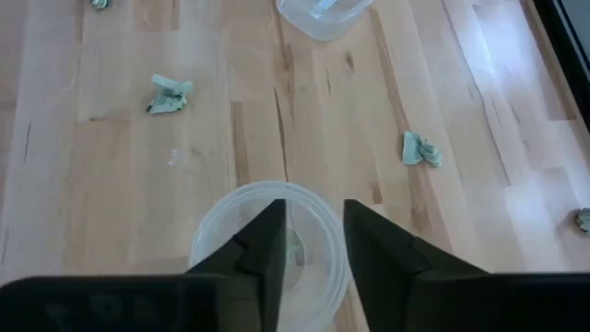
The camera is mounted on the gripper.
Give the depth of pixel x=152, y=184 relative to the camera. Round it. Answer: Approximately 25 centimetres.
Checking: how far is pixel x=108, y=155 from my camera right now? Round it. Answer: Approximately 25 centimetres.
Depth to pixel x=474, y=249, please. Round it. Answer: Approximately 28 centimetres.
